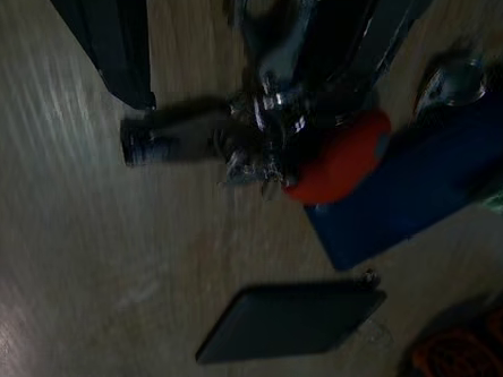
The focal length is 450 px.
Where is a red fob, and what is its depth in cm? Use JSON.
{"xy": [343, 159], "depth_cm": 15.6}
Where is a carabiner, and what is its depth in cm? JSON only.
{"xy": [275, 15], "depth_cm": 13.4}
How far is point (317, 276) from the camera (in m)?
0.244
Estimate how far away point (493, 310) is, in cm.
37.1
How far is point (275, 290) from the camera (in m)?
0.235
